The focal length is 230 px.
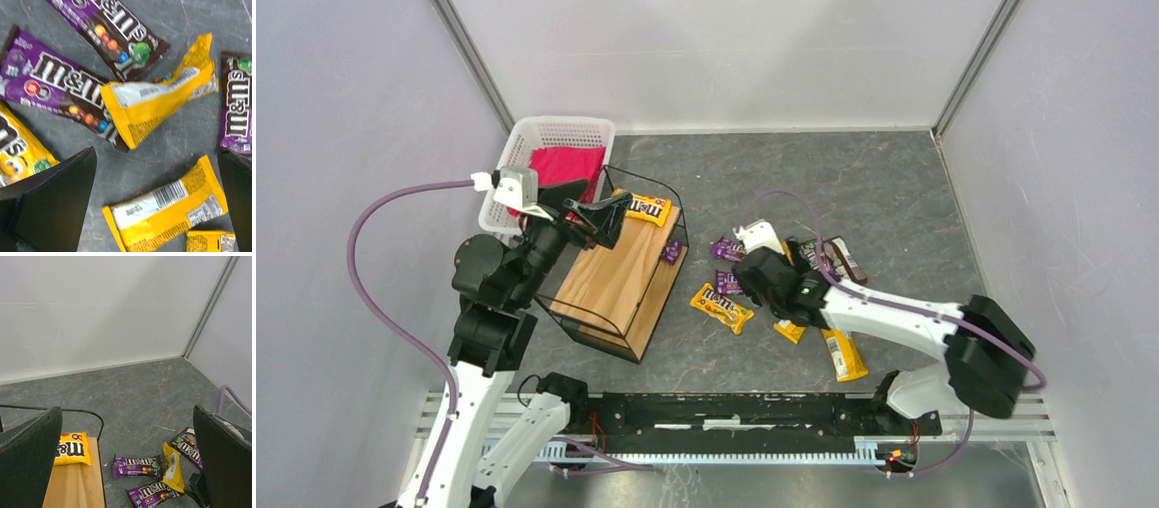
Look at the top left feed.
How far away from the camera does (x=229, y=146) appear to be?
0.240 m

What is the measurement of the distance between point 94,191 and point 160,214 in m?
0.069

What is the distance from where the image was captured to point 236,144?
237mm

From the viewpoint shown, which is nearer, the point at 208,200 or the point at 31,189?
the point at 31,189

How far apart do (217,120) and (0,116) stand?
0.686 ft

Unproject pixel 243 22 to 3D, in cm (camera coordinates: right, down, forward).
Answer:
(13.7, -12.2, 24.8)

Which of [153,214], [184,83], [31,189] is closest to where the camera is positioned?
[31,189]

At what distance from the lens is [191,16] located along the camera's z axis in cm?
23.8

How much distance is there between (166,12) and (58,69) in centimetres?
12.6

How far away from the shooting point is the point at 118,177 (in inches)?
9.23

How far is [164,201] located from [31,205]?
0.160m

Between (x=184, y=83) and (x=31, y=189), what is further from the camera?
(x=184, y=83)

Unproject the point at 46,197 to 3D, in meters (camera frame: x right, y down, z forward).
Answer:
(-0.029, 0.027, 0.089)

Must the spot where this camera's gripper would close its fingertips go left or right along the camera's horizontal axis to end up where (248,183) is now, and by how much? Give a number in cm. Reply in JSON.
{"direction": "right", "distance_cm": 3.4}

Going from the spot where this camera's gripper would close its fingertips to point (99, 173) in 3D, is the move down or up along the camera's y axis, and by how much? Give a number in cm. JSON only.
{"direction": "down", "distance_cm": 3.0}

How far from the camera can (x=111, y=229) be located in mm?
224

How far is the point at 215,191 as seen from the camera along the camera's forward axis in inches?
9.18

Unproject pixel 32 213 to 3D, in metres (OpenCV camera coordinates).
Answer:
(-0.031, 0.029, 0.081)

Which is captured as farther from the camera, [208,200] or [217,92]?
[217,92]

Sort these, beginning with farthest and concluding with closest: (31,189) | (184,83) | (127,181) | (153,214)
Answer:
(127,181)
(153,214)
(184,83)
(31,189)

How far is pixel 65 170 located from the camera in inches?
4.20

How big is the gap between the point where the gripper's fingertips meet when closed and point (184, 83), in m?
0.077

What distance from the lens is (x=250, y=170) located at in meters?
0.093

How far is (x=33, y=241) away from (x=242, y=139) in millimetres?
219

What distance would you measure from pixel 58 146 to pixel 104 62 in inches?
3.59

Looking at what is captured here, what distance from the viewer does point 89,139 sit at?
0.228 metres

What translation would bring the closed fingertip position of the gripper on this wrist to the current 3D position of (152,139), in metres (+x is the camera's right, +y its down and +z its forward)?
(0.009, -0.003, 0.090)
